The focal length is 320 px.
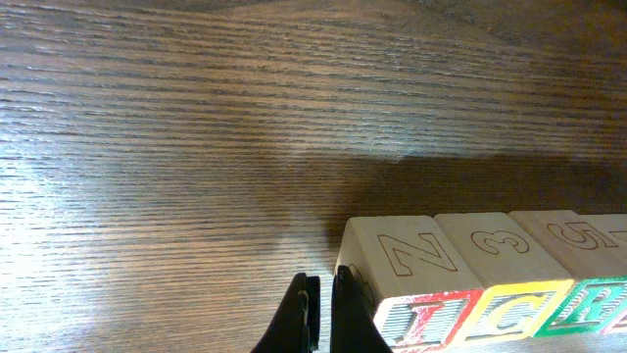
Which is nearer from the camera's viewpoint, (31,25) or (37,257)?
(31,25)

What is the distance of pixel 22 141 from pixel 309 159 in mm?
68

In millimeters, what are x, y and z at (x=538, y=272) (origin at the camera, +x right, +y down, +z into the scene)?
(63, 27, 88)

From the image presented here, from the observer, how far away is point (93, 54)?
6.6 cm

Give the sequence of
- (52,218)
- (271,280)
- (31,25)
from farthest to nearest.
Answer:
1. (271,280)
2. (52,218)
3. (31,25)

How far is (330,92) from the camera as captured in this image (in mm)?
80

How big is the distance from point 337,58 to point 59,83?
0.202 ft

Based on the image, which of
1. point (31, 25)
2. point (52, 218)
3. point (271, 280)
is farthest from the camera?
point (271, 280)

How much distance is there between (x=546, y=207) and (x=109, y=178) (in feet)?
0.469

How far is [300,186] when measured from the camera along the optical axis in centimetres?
9.3

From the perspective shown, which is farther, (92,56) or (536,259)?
(536,259)

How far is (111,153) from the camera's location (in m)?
0.078

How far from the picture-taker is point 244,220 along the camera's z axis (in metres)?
0.096

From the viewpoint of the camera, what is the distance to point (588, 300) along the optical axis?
9.5 cm

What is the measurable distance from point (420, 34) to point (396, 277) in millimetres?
60

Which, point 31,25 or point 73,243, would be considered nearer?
point 31,25

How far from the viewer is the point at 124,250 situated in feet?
0.308

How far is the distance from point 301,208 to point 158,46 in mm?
56

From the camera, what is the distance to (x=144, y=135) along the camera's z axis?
0.077 m

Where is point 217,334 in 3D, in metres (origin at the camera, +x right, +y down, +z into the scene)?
(-0.037, 0.061, 0.123)

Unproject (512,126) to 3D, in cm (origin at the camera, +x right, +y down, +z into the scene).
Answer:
(6.0, -1.5, 9.4)

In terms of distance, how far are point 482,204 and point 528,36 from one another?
0.054 m

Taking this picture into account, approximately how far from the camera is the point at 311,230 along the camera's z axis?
103 mm
